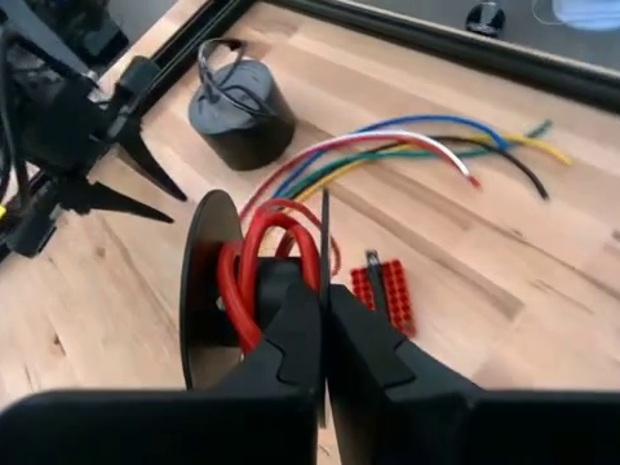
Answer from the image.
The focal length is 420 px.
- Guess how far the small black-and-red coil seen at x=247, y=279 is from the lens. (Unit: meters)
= 0.114
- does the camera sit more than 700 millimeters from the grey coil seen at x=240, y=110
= Nope.
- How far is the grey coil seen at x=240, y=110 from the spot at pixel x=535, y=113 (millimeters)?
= 284
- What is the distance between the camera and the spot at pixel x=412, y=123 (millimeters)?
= 444
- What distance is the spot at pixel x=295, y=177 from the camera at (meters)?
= 0.466
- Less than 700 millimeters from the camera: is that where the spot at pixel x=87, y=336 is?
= Yep.
